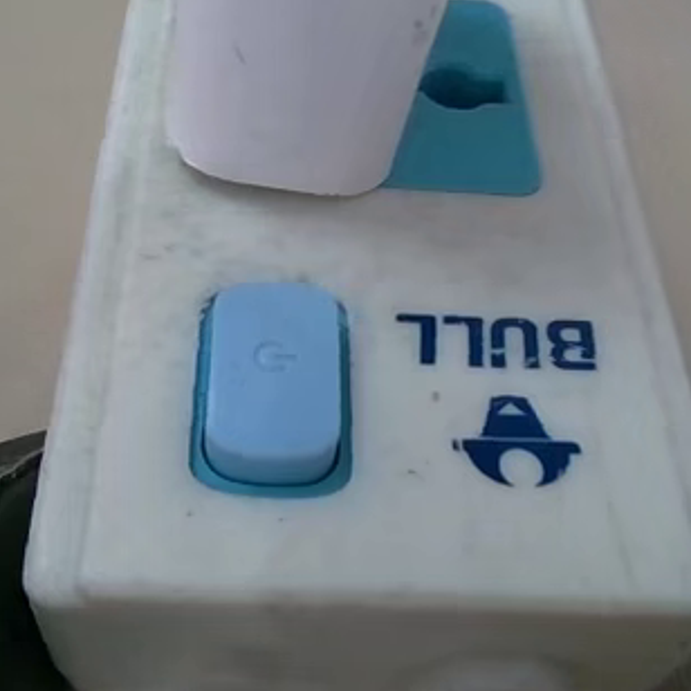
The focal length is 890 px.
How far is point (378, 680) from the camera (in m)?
0.074
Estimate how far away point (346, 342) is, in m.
0.076
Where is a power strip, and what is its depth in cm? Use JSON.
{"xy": [521, 548], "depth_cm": 6.7}
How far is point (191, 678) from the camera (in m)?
0.075
